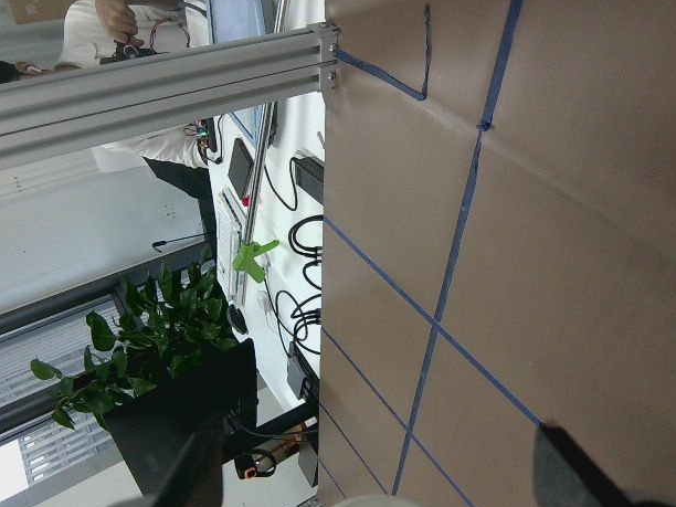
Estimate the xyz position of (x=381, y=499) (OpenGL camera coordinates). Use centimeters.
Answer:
(1.7, -9.8, -20.4)

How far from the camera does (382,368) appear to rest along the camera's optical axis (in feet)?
2.482

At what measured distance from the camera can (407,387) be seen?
71.4 centimetres

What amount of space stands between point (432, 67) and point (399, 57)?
0.045 metres

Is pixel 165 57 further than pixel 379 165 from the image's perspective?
No

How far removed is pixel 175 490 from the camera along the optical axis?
11.2cm

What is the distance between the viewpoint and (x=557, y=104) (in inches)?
14.45

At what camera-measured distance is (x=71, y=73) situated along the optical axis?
0.432 metres

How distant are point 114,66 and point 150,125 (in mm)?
58

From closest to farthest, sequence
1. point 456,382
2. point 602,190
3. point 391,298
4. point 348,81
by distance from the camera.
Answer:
point 602,190, point 348,81, point 456,382, point 391,298

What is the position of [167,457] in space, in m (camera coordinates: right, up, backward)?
(-0.384, -0.460, -1.154)

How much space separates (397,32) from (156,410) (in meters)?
0.852

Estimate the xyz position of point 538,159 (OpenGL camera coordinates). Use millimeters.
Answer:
(155, 72, -397)

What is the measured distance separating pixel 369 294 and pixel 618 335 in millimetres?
358

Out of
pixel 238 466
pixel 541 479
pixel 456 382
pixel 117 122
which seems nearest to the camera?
pixel 541 479

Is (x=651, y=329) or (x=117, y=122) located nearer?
(x=651, y=329)

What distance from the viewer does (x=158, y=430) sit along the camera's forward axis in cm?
106.0

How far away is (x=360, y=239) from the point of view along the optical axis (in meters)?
0.673

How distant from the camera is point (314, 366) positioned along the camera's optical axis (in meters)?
1.226

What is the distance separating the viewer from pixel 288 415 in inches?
48.59

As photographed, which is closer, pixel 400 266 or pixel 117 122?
pixel 117 122

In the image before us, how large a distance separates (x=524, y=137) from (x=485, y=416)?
1.076 feet

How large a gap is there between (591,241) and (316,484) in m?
1.168
